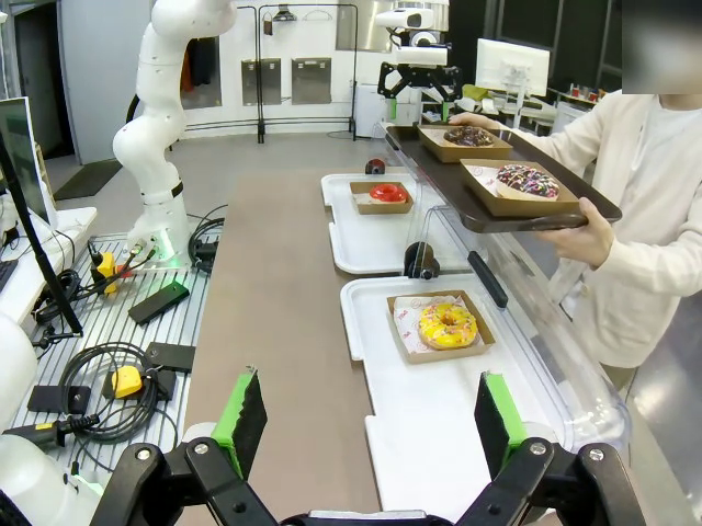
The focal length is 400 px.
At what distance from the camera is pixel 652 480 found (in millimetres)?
1144

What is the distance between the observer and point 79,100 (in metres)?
3.214

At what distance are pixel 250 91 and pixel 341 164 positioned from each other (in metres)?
1.362

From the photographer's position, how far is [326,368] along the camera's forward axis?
57.4cm

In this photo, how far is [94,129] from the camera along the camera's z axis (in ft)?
11.329

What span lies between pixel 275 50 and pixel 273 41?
0.349 feet

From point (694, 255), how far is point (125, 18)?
170.97 inches

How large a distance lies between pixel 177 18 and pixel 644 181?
93.5cm

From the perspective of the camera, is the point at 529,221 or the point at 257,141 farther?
the point at 257,141

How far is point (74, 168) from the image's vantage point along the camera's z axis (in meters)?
3.613

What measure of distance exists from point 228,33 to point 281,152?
4.538 ft

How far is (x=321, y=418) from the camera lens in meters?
0.503

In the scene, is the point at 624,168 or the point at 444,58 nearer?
the point at 444,58

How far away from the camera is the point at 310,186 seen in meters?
1.071

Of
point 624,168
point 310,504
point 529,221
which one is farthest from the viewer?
point 624,168

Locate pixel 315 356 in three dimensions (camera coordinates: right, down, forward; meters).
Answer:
(-0.056, 0.127, 0.591)

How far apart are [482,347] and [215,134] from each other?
406.7 centimetres

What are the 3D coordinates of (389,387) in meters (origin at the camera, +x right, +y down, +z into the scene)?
(0.053, 0.161, 0.541)

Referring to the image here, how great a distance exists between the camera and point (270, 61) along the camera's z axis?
3517 mm

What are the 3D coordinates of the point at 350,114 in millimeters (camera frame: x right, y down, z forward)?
(-21, -1668, 3960)

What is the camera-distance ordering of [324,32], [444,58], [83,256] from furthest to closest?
[324,32], [83,256], [444,58]

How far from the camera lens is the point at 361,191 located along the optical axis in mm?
1036

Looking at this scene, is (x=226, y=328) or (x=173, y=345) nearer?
(x=226, y=328)
